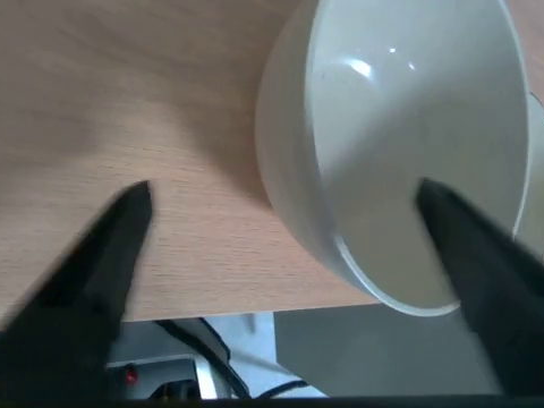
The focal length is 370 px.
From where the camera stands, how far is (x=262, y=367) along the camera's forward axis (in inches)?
45.09

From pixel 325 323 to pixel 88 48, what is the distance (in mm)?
799

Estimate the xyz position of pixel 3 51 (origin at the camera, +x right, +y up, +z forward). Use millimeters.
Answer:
(-87, 49, 116)

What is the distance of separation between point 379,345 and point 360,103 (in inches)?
24.21

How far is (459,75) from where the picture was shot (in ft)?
0.620

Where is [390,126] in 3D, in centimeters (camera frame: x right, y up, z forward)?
(6.6, 4.4, 20.9)

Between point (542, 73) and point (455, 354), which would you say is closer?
point (542, 73)

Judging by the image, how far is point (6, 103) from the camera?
0.116 metres

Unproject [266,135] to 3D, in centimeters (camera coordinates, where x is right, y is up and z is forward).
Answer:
(-0.2, 2.5, 13.5)

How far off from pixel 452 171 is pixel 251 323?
989 mm

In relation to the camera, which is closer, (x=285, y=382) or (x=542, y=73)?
(x=542, y=73)

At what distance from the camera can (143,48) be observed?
14.3cm

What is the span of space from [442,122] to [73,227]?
186mm

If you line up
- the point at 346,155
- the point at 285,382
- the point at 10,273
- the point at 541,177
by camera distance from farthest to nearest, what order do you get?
the point at 285,382 → the point at 541,177 → the point at 346,155 → the point at 10,273

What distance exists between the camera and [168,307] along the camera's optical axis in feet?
0.480

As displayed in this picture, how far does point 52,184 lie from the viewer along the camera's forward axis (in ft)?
0.403

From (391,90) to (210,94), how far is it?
0.337 feet

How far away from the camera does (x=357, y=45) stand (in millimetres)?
187

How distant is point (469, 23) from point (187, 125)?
13.5cm

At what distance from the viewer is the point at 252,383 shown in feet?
3.706

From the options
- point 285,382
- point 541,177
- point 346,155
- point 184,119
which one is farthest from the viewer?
point 285,382

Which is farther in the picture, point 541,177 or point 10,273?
point 541,177

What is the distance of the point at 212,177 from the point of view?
159mm
